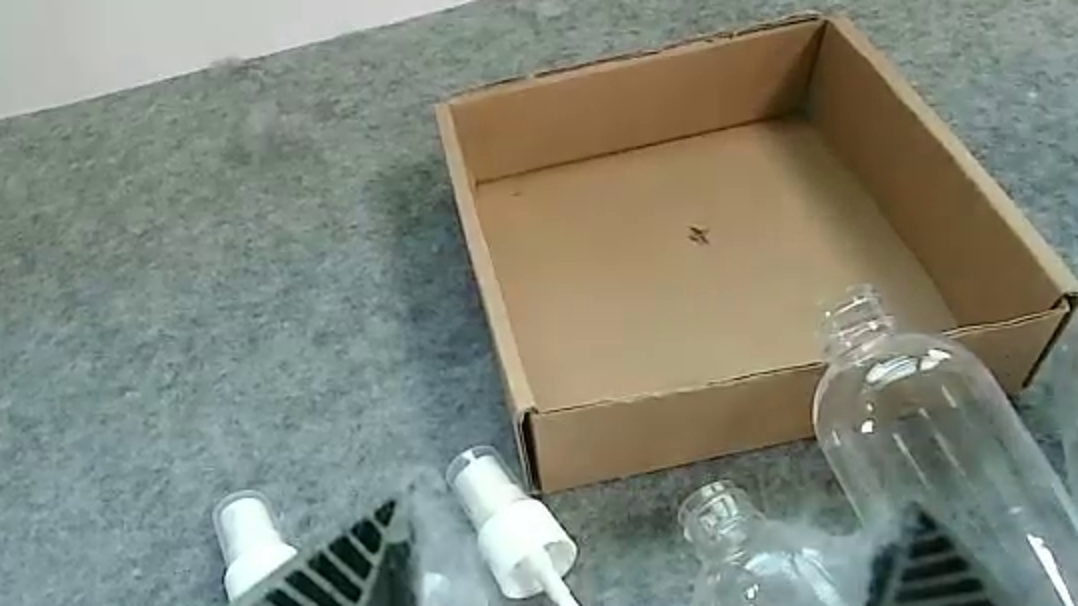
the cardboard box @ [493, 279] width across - 5.9 inches
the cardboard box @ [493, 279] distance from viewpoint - 10.5 inches
